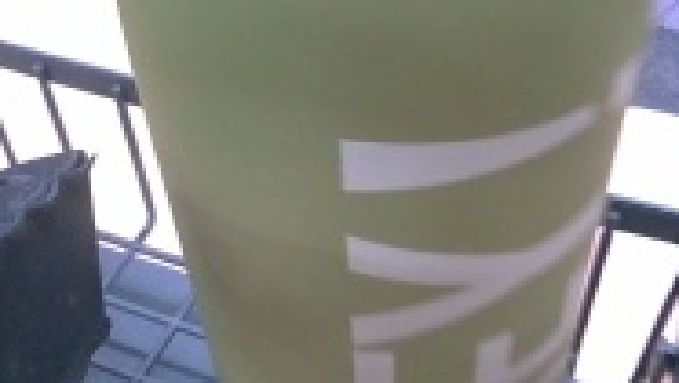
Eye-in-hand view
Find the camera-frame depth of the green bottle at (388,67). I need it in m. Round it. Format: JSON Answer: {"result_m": 0.08}
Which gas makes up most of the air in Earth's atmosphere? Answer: Nitrogen
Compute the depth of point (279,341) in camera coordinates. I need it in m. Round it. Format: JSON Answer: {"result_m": 0.11}
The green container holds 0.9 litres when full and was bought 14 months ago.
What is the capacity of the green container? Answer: 0.9 litres
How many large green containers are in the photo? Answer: One
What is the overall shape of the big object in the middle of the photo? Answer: A tapered cylinder
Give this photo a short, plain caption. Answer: A green container with white lettering stands in front of dark metal wire bars.
